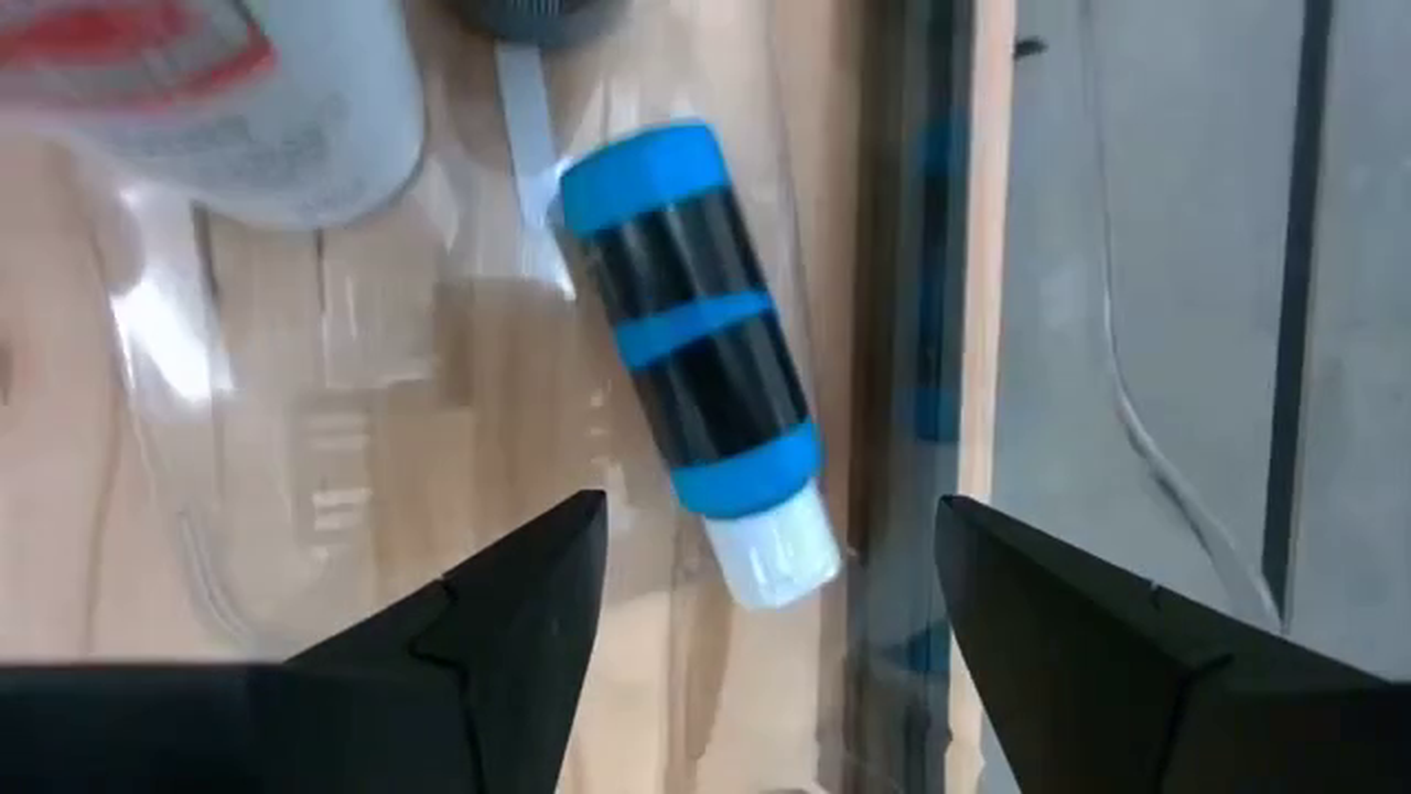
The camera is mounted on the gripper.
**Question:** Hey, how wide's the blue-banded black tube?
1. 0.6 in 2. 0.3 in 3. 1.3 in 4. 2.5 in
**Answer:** 3. 1.3 in

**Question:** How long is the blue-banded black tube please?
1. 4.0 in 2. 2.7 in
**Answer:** 1. 4.0 in

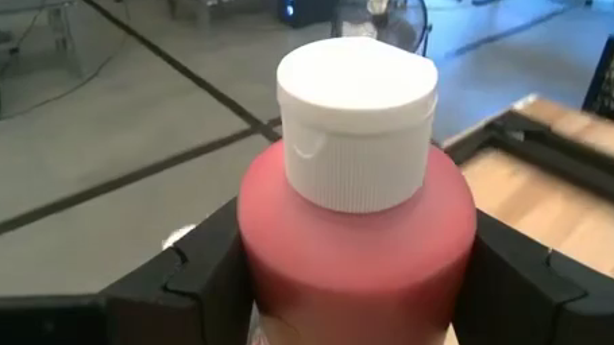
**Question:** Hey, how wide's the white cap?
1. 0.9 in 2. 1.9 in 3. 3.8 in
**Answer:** 1. 0.9 in

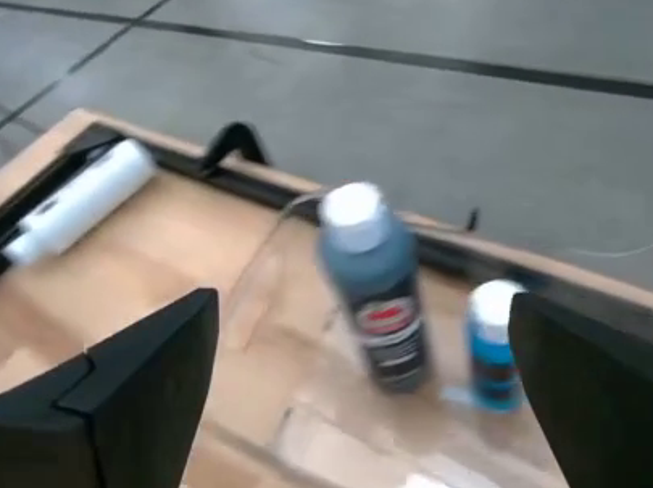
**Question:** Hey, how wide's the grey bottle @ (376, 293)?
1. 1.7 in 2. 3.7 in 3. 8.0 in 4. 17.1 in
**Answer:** 1. 1.7 in

